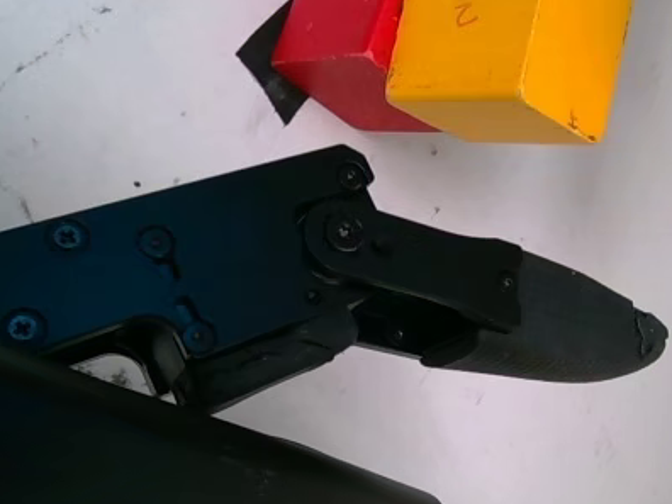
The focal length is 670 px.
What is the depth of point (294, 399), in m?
0.263
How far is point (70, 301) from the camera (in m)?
0.075
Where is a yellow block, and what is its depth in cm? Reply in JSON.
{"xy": [515, 22], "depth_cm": 16.7}
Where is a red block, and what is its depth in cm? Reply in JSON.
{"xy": [336, 43], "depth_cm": 19.8}
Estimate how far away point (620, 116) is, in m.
0.398
